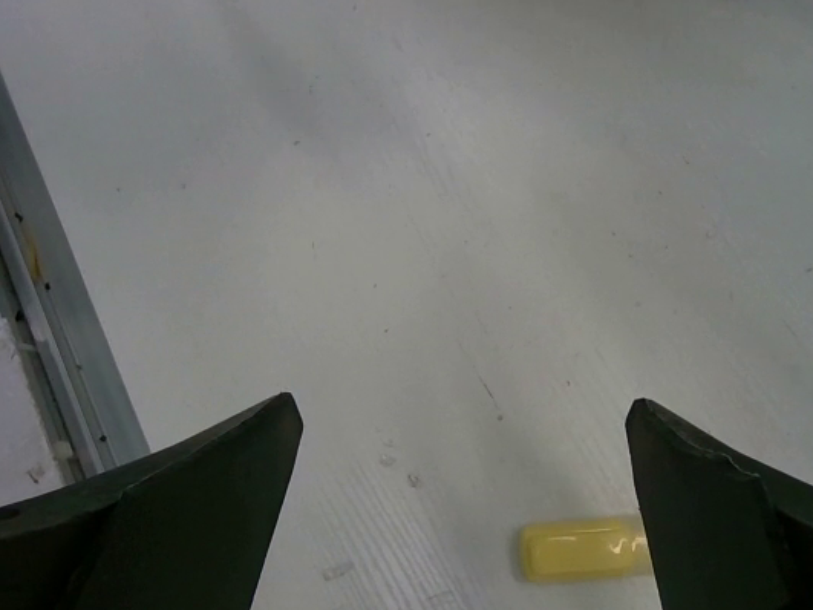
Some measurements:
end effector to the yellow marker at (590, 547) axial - 0.9 centimeters
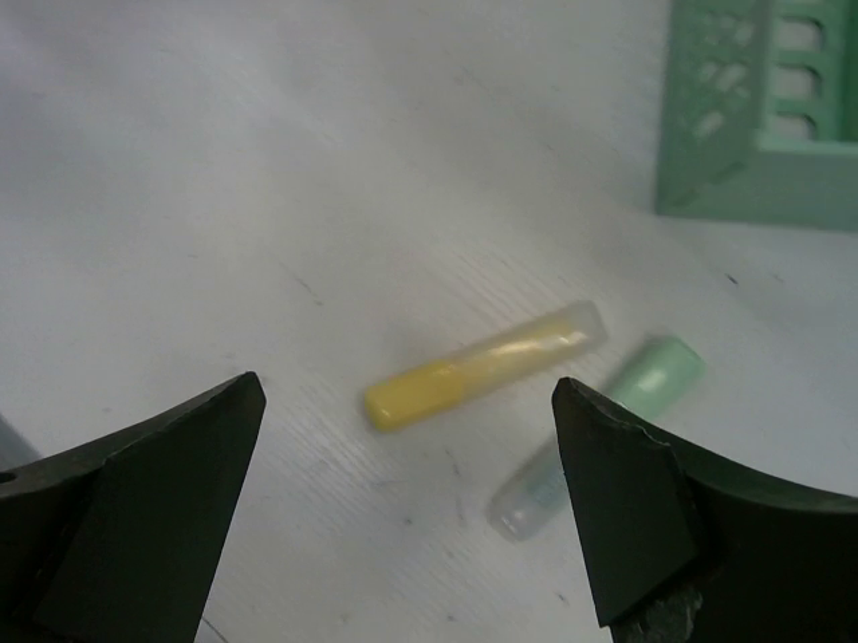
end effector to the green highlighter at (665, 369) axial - 6.2 centimeters
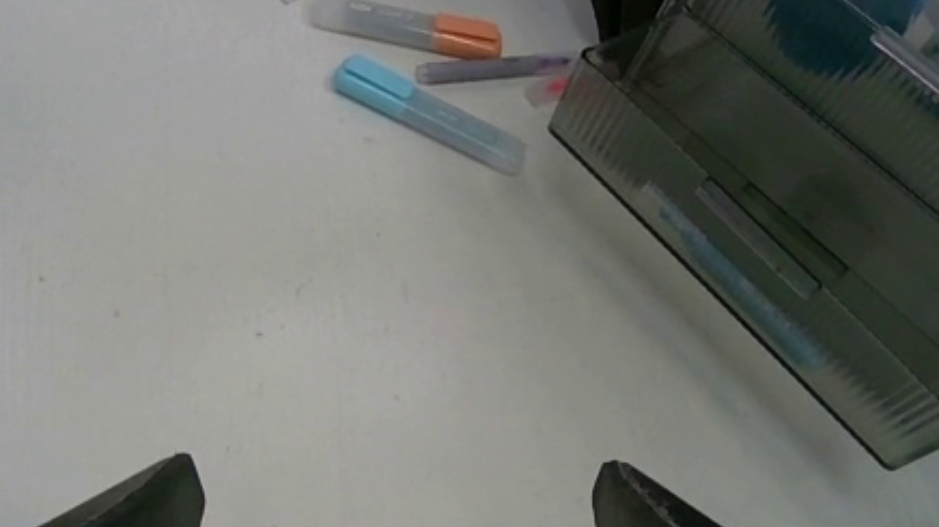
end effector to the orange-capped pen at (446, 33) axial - 41.3 centimeters
